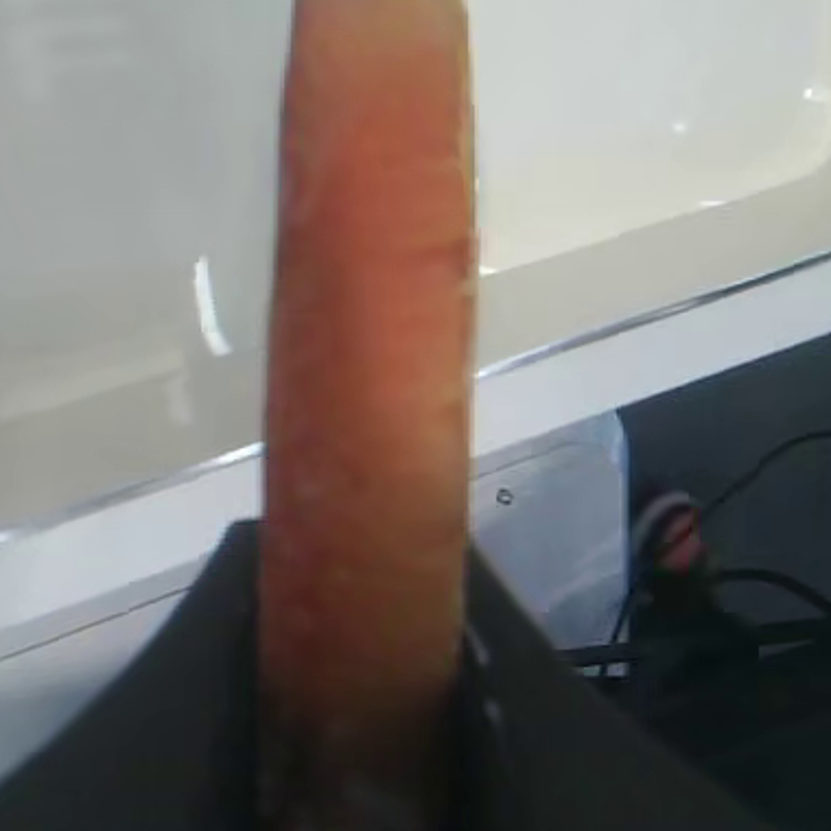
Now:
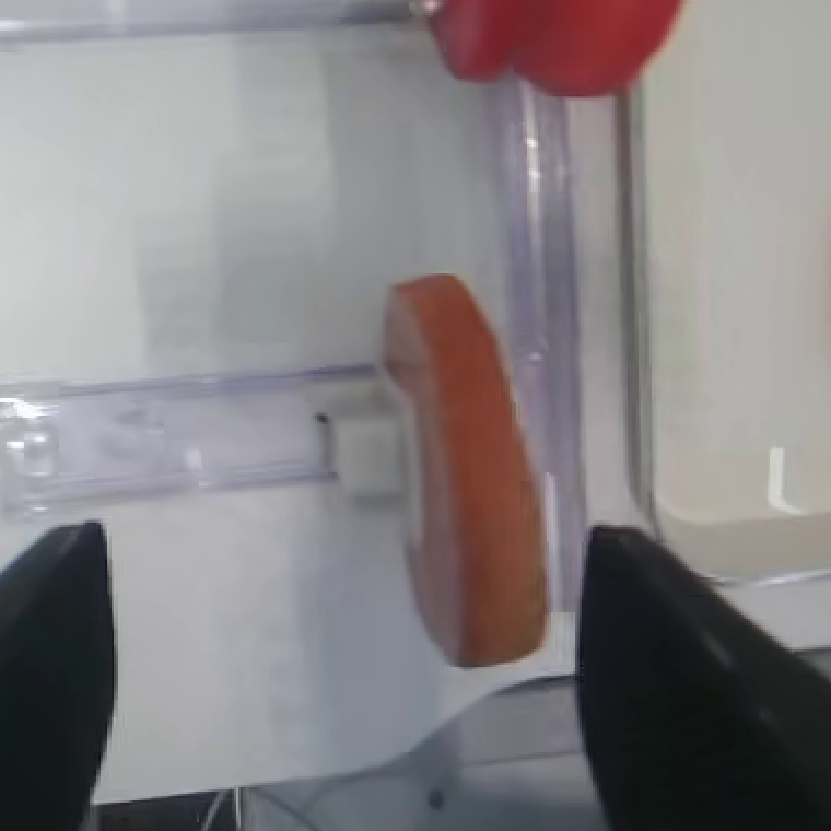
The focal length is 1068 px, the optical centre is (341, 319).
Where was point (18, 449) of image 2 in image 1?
out of view
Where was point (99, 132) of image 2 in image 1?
out of view
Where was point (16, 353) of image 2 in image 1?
out of view
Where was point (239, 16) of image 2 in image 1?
out of view
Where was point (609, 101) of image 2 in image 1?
out of view
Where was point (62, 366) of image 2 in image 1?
out of view
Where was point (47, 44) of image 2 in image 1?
out of view
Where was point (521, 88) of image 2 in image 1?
out of view
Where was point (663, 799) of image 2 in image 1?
on the gripper
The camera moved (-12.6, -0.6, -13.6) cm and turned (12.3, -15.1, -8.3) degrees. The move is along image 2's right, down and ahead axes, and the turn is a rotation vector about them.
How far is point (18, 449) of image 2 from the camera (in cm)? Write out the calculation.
In image 1: out of view, so can't triangulate
Depth by eye ≈ 30.5 cm
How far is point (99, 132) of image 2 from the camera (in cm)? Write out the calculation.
In image 1: out of view, so can't triangulate
Depth by eye ≈ 29.5 cm
